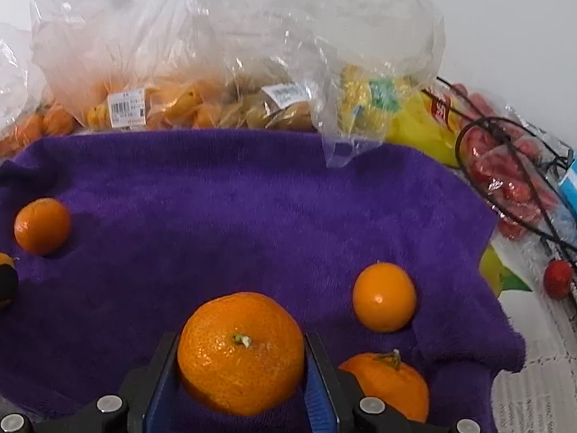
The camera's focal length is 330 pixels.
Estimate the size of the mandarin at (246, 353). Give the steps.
Actual size ≈ 4.1 cm
Opposite edges: (181, 375), (302, 335)
Size in pixels = √((302 - 181)² + (375 - 335)²) = 127 px
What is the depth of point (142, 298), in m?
0.181
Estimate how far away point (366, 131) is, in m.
0.219
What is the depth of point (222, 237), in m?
0.208
